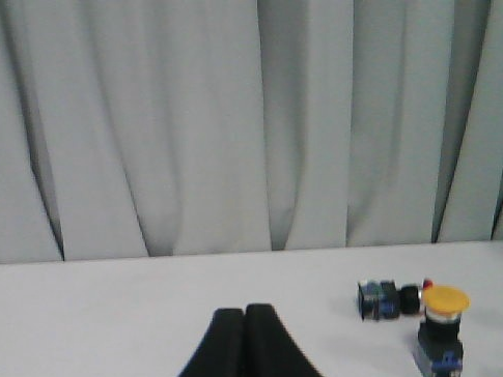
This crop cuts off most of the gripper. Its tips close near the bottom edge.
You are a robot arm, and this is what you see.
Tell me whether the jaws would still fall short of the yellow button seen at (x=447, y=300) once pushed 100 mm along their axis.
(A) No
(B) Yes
(B)

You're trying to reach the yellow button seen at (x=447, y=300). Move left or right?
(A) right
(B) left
(A)

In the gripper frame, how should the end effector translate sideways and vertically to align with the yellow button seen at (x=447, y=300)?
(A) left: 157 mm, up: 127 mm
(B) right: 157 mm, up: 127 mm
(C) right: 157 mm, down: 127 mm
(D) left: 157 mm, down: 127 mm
(C)

